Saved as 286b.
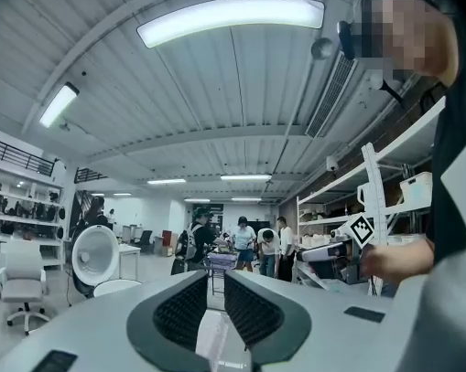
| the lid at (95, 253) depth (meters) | 0.37 |
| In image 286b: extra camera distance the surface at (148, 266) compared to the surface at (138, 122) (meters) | 1.08 |
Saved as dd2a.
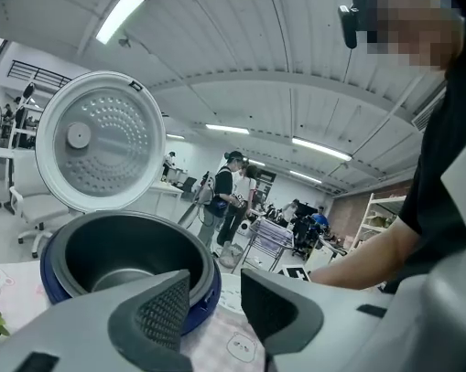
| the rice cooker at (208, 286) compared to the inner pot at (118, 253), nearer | rice cooker |
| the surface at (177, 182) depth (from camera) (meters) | 4.92 |
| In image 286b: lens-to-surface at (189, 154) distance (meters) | 3.08 |
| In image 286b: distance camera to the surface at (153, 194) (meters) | 4.54 |
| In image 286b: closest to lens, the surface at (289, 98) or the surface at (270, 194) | surface at (289, 98) |
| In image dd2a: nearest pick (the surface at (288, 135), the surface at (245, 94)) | surface at (245, 94) |
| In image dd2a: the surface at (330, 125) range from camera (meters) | 2.35 |
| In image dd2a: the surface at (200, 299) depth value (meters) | 0.13 |
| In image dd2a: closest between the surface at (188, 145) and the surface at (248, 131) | surface at (248, 131) |
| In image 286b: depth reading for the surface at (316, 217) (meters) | 2.17 |
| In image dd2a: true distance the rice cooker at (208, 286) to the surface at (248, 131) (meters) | 3.38 |
